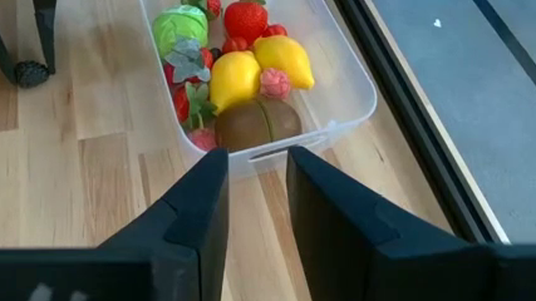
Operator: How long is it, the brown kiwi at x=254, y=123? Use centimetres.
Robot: Somewhere around 6.3 cm.
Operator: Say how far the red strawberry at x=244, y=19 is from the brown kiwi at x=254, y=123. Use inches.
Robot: That's roughly 4.1 in.
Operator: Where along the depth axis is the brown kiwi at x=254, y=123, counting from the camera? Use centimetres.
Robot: The brown kiwi at x=254, y=123 sits about 29.6 cm away.
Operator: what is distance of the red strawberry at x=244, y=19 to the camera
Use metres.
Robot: The depth is 0.355 m.
